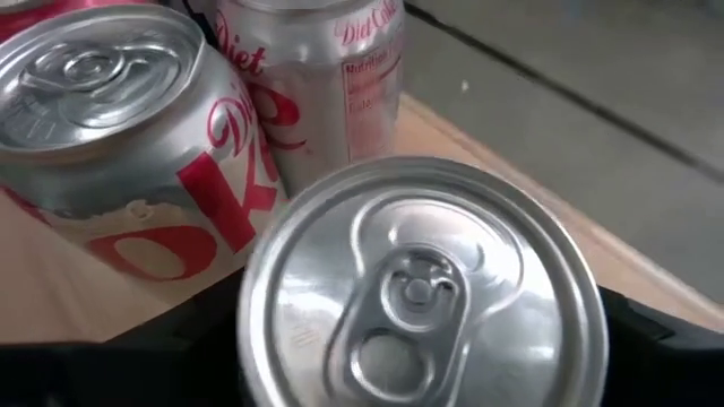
[request] Find the gripper-frame vertical offset from the pointing axis to the silver-topped can at 137,164. Give it in centimetres.
[reply] up: 3.6 cm
[request] How far is the silver-topped can at 137,164 laterally from where the fingertips are, in centimetres?
[reply] left: 6.1 cm
[request] Give me the depth of the silver can at 421,303. Give it in centimetres.
[reply] 6.1 cm
